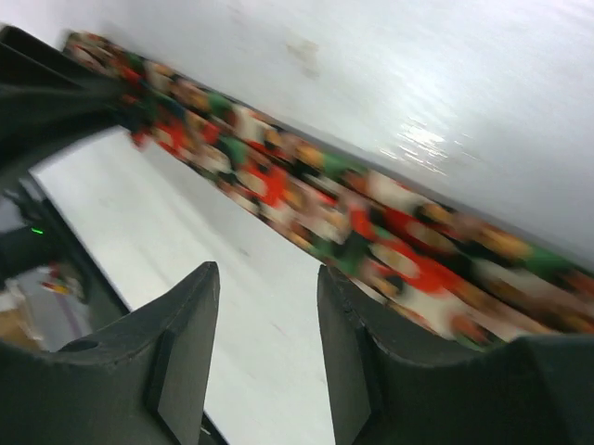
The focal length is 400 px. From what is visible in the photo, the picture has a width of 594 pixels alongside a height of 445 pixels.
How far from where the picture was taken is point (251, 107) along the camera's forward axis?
211mm

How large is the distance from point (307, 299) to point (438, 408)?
18.7 centimetres

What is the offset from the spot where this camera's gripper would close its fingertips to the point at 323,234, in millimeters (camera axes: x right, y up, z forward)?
(24, 12, 47)

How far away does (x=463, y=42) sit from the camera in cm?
13.7

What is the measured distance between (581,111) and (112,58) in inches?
10.66

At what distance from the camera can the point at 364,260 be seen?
0.181 m

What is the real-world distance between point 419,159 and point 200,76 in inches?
5.42

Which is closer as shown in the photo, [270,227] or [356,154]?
[356,154]

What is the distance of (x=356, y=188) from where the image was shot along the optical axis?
17.8cm

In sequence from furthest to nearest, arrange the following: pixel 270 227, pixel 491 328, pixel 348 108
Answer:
pixel 270 227
pixel 348 108
pixel 491 328

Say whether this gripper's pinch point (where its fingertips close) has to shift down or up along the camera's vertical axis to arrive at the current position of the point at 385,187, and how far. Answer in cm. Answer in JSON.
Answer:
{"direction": "up", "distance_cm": 3.2}

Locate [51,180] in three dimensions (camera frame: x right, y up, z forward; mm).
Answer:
(-301, 52, 475)

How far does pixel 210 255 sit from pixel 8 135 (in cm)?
14.3

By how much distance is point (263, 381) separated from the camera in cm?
30.2

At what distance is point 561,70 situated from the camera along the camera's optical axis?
0.403 feet

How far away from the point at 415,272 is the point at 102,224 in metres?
0.349

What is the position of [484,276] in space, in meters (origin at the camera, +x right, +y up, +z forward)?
(0.069, -0.020, 0.151)

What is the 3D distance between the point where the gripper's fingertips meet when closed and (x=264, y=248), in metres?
0.097

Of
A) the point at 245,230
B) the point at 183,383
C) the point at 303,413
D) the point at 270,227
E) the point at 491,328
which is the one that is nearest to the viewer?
the point at 183,383

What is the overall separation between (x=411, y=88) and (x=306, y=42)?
53 millimetres

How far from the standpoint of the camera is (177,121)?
243 millimetres

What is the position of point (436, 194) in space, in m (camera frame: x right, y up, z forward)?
(0.055, 0.011, 0.162)

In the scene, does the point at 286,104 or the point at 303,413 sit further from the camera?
the point at 303,413

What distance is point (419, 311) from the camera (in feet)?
0.555

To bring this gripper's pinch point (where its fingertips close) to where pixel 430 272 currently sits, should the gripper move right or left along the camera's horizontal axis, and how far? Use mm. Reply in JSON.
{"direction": "right", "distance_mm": 64}

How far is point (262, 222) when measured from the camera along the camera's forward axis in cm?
23.9

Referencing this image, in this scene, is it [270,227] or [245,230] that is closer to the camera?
[270,227]
